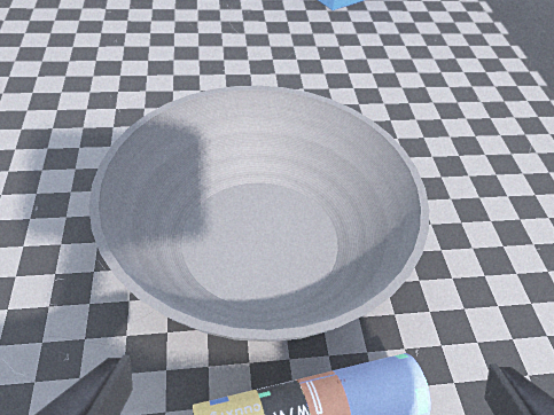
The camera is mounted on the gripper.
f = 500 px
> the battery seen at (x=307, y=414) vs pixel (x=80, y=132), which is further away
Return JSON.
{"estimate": "pixel (x=80, y=132)"}
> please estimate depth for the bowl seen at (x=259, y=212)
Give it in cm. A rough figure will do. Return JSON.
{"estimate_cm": 21}
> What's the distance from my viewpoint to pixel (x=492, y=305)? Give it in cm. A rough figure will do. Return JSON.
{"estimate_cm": 19}
